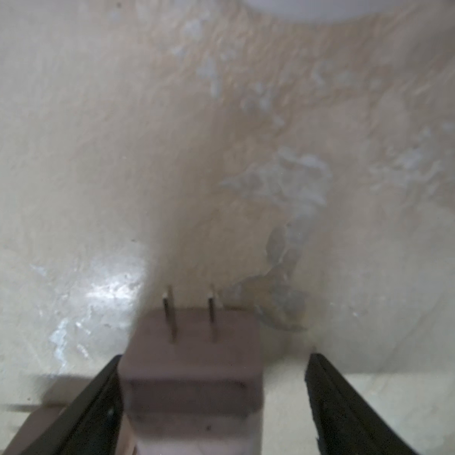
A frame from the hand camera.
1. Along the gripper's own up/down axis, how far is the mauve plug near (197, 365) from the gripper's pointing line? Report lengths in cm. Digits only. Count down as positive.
-2.3
